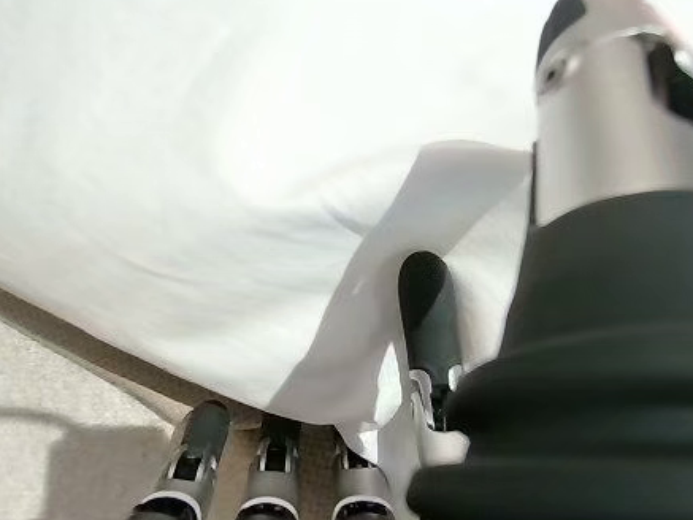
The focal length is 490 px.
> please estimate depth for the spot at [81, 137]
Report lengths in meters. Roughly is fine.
Around 0.14 meters
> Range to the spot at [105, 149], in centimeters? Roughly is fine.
Around 14 centimeters
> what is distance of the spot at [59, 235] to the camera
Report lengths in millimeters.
Around 139 millimeters
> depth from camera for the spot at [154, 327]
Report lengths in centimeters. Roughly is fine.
Around 14 centimeters
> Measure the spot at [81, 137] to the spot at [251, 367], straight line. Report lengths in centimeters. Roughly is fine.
Around 8 centimeters
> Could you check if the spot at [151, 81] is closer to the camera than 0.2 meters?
Yes
